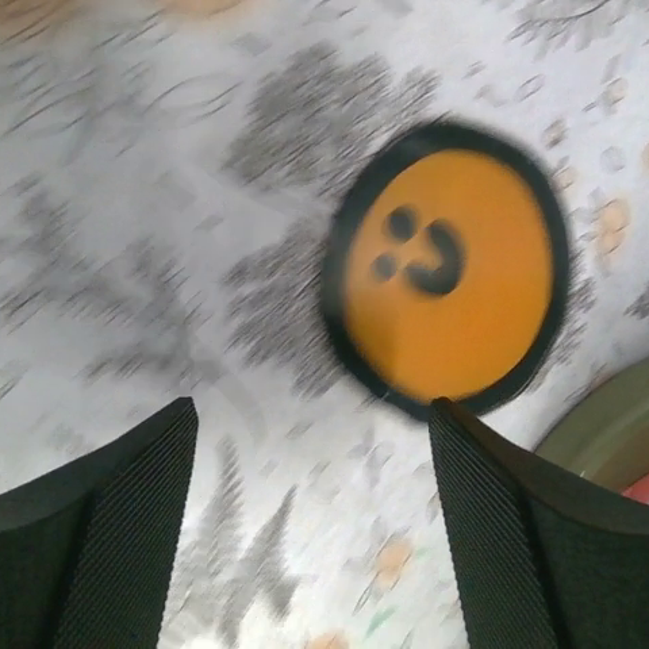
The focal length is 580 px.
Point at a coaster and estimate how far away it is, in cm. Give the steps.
Location: (445, 276)
Opposite edges: (382, 398), (513, 146)
Span in pixels = √((513 − 382)² + (398 − 146)²) = 284 px
Actual span ≈ 8.2 cm
Distance = focal length × actual span / span in pixels = 580 × 8.2 / 284 = 16.7 cm
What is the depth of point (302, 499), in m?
0.178
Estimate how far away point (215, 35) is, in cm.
13.0
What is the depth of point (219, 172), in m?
0.140
